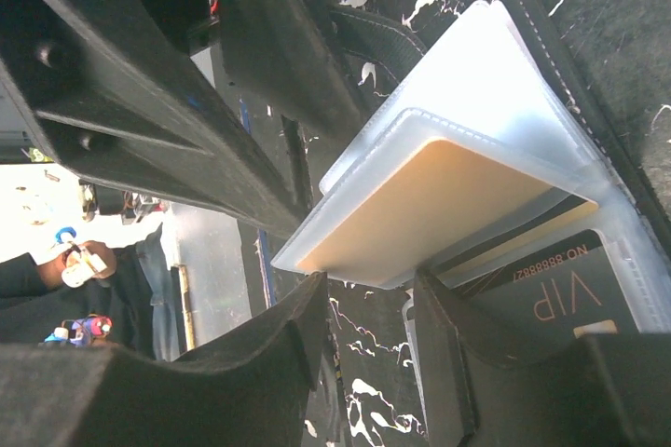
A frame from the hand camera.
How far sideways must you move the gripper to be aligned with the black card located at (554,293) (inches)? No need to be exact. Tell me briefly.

Something like 2 inches right.

